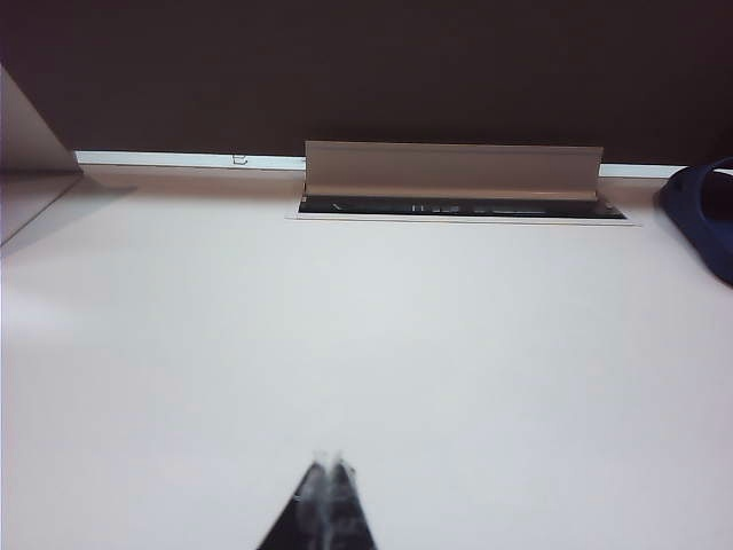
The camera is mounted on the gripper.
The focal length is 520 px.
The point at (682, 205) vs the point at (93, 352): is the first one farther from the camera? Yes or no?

yes

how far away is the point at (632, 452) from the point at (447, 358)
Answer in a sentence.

It comes to 12 cm.

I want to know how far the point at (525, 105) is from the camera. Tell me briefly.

64 cm from the camera.

